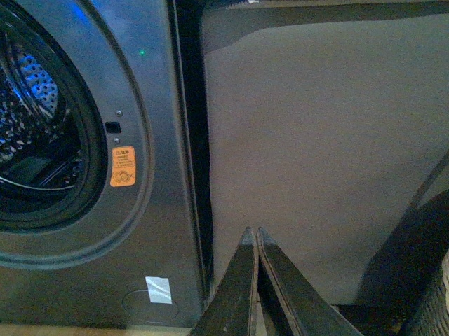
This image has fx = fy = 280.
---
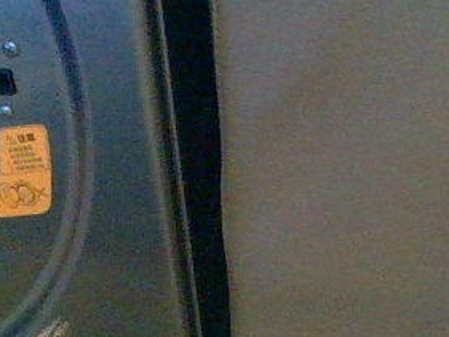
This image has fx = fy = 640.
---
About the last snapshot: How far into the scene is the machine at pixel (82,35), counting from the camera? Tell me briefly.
30.9 centimetres.
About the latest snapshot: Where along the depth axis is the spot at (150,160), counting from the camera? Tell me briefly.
33.7 centimetres from the camera.
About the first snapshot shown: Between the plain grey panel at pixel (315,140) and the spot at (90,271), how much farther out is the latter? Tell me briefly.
Just about 13.2 centimetres.
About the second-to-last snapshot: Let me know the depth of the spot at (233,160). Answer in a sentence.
The spot at (233,160) sits about 35.3 centimetres away.
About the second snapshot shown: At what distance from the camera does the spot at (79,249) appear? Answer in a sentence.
That's 37.8 centimetres.
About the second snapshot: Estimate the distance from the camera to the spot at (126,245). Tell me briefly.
About 36.9 centimetres.
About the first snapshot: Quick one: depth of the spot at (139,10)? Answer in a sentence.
I'd say 25.5 centimetres.
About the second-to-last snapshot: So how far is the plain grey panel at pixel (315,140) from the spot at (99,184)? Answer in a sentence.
That's roughly 28.9 centimetres.
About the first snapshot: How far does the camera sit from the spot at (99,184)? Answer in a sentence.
I'd estimate 38.2 centimetres.
